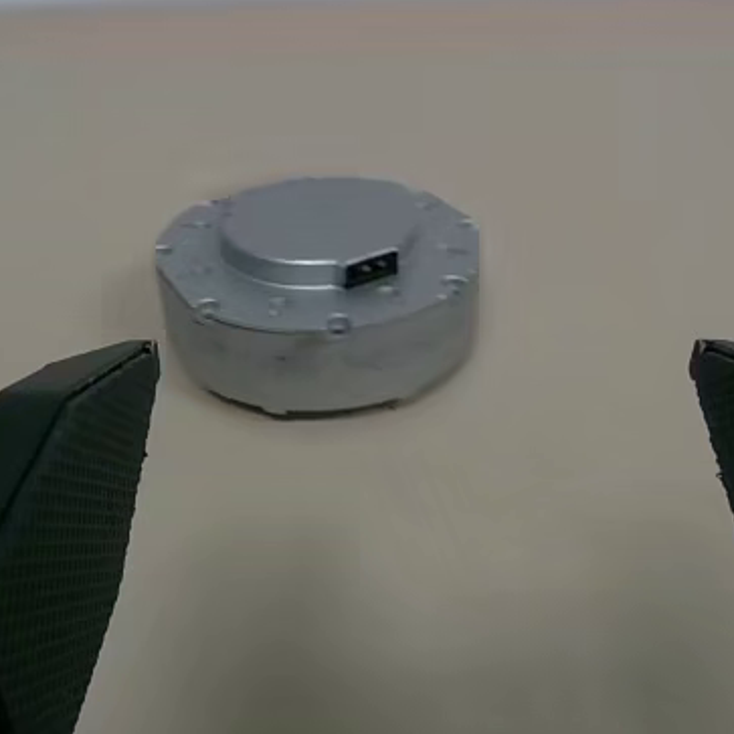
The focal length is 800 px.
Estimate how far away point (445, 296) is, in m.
0.192
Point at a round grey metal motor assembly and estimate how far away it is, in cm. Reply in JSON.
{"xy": [322, 296], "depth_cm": 19.0}
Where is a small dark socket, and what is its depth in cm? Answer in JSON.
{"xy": [375, 267], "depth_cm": 19.4}
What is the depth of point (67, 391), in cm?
7.6
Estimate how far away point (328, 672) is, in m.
0.119
